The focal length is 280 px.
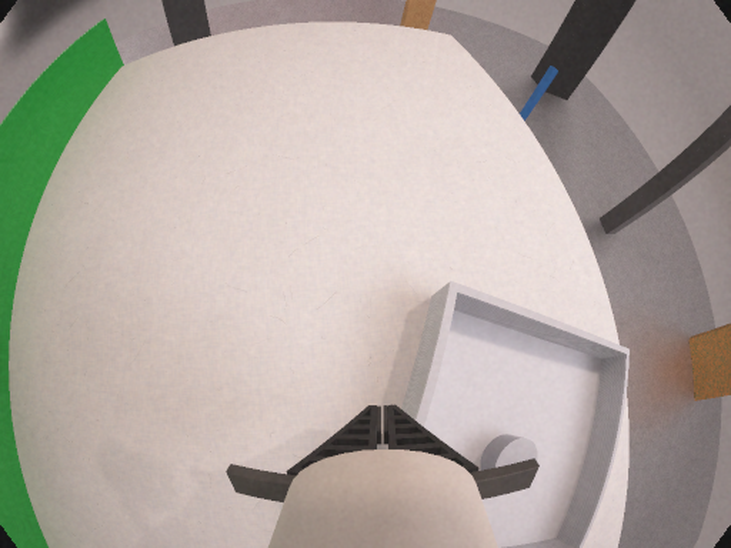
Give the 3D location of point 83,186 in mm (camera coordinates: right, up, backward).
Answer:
(-389, 121, -222)

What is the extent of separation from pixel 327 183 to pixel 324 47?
1.088ft

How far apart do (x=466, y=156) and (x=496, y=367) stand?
0.791ft

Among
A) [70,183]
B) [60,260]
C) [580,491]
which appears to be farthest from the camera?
[70,183]

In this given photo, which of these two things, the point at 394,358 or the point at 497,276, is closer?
the point at 394,358

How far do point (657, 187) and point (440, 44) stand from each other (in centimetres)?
154.0

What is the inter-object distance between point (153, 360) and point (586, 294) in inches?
17.89

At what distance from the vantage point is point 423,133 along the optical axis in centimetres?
30.3

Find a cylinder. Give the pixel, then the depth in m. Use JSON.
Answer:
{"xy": [507, 451], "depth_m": 0.165}

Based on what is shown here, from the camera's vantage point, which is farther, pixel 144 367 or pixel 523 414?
pixel 523 414

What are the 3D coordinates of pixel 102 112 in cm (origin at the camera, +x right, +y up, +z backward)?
(-48.6, 29.9, -27.5)

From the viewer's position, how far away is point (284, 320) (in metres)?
0.208

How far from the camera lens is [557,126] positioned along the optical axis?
1.686 m

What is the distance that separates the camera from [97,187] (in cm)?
22.4

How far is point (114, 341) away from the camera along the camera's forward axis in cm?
17.5

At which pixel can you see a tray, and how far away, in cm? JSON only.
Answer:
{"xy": [526, 397], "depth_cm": 20.4}

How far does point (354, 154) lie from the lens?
0.903 ft

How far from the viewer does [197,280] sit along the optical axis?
8.19 inches

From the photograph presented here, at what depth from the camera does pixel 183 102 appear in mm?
287
